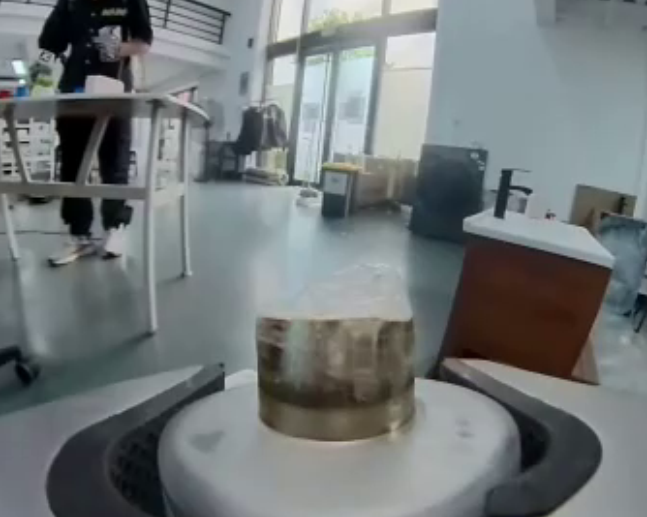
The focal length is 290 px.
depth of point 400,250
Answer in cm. 212.7 centimeters
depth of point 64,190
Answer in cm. 90.5 centimeters
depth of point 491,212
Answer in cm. 100.6 centimeters
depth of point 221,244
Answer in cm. 188.7 centimeters
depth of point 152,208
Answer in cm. 82.4 centimeters
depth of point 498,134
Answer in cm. 259.3 centimeters
